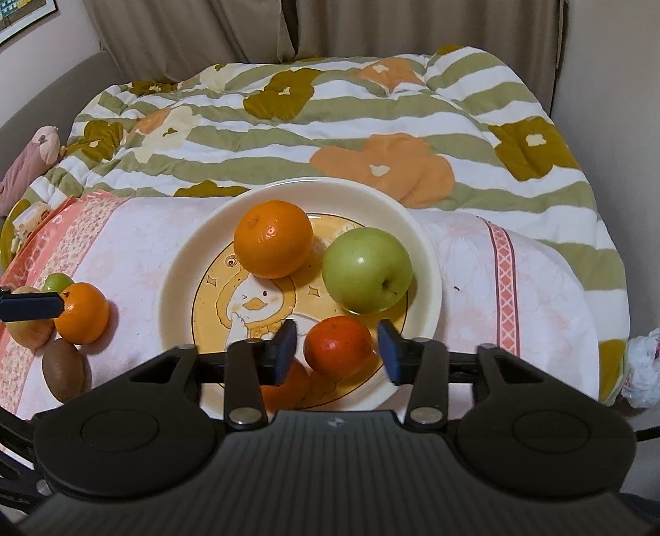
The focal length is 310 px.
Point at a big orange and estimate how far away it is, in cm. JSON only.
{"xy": [272, 239], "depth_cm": 20.1}
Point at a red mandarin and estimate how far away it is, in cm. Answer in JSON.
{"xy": [338, 346], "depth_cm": 15.8}
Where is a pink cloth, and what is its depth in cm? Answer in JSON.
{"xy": [136, 248], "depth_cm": 28.6}
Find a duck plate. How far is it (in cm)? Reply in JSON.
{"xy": [429, 268], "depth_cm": 18.7}
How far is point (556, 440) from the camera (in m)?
0.04
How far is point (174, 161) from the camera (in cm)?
73.0
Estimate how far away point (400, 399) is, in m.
0.17
